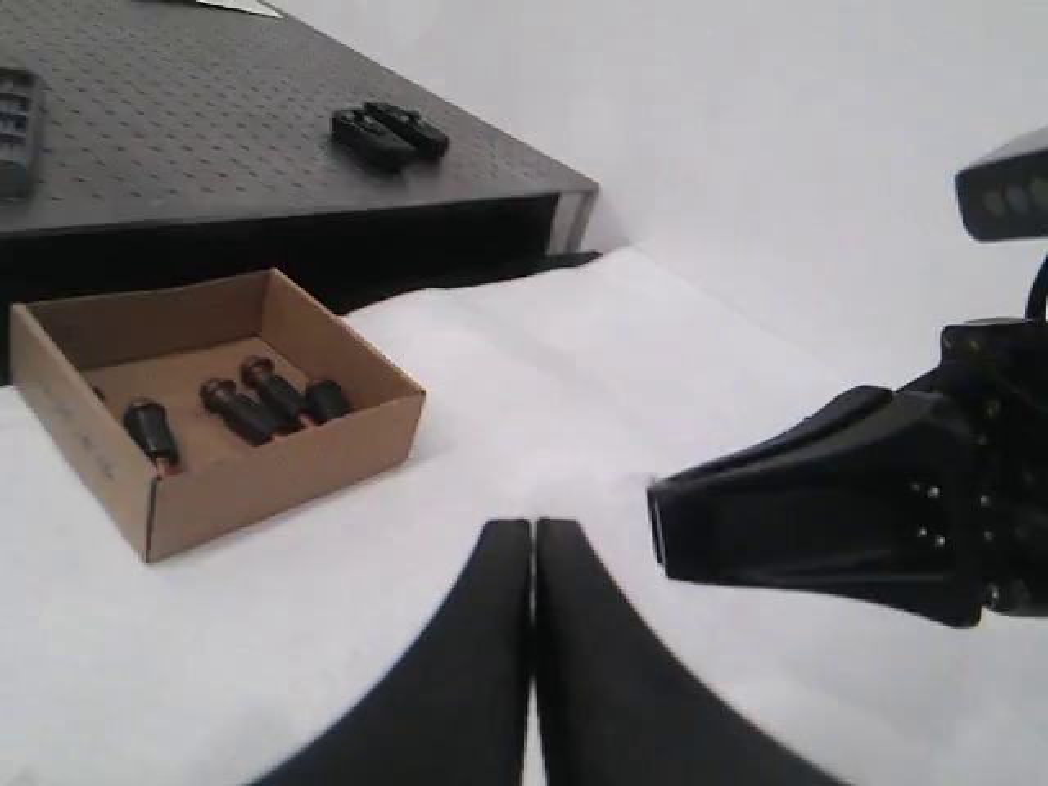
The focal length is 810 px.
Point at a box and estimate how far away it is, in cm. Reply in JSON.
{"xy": [279, 467], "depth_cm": 38.3}
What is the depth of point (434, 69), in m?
0.996
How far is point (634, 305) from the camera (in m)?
0.746
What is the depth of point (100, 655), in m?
0.313
